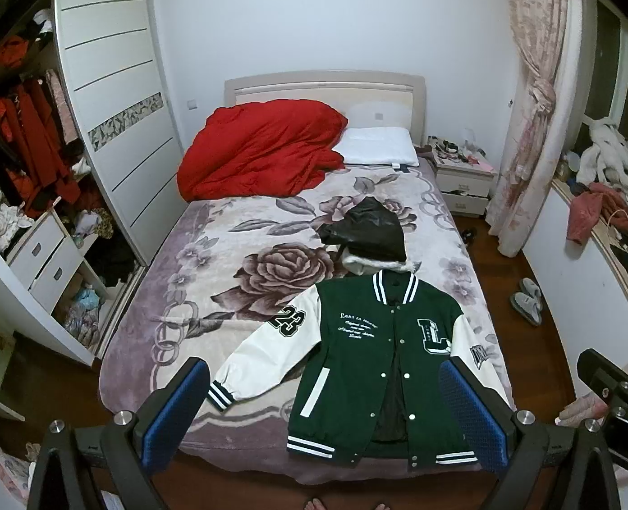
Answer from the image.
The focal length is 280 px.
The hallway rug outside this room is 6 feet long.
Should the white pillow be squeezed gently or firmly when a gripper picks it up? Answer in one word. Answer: Gently
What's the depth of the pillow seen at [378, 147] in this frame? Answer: 1.87m.
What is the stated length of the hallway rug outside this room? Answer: The hallway rug is stated to be 6 feet long.
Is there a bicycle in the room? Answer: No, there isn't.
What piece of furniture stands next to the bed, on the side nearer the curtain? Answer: A white nightstand stands next to the bed on the curtain side.
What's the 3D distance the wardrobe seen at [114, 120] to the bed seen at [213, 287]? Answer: 1.68m.
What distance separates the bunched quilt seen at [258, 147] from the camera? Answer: 1.63m.
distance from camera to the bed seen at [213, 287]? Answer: 1.01m.
